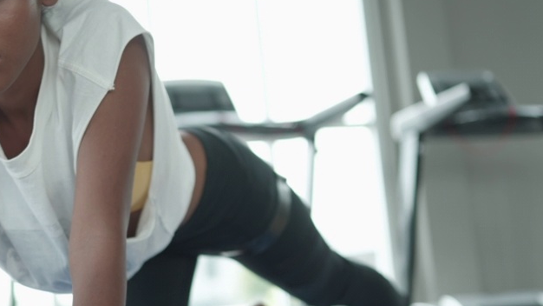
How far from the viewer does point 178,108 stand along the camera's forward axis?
135 inches

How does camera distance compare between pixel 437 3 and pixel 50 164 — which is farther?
pixel 437 3

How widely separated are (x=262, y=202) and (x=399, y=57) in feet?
10.1

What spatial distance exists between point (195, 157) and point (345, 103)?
6.06ft

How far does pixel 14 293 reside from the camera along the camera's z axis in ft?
10.7

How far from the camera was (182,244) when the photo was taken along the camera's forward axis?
175 centimetres

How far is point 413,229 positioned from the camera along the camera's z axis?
3.78 m

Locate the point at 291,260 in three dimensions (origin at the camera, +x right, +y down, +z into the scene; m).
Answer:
(0.04, 0.21, 1.90)

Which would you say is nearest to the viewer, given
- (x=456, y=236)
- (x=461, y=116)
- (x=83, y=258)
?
(x=83, y=258)

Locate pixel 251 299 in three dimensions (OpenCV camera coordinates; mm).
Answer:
(-90, 673, 4442)

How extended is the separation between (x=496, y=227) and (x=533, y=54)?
3.02 ft

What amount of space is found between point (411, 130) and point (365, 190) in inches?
33.7

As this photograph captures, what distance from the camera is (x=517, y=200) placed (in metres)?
4.77

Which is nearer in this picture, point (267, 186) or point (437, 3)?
point (267, 186)

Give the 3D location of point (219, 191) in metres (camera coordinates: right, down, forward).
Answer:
(-0.09, 0.07, 1.72)

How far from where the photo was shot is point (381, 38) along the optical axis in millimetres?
4846

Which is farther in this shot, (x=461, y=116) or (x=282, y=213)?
(x=461, y=116)

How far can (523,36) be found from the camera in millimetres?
4987

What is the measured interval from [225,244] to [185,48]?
107 inches

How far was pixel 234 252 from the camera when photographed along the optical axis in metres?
1.90

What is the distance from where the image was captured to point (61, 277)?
1.56 meters

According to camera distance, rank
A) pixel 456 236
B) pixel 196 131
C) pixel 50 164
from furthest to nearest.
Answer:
pixel 456 236, pixel 196 131, pixel 50 164

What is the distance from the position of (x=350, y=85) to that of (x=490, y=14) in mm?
809
